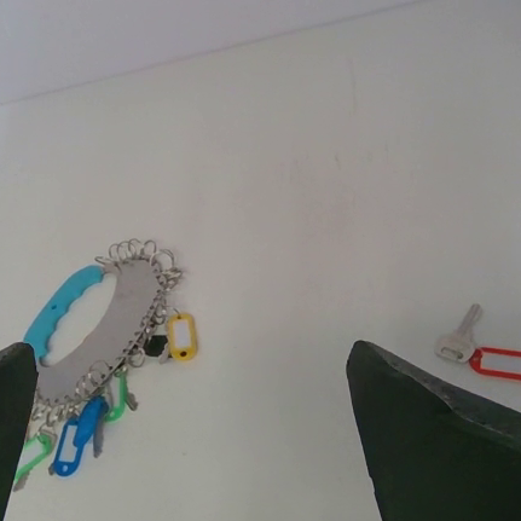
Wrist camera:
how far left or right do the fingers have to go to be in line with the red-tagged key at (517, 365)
right: 22.3 centimeters
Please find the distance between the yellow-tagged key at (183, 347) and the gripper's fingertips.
29.8 centimeters
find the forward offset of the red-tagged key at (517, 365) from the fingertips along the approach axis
10.1 centimeters
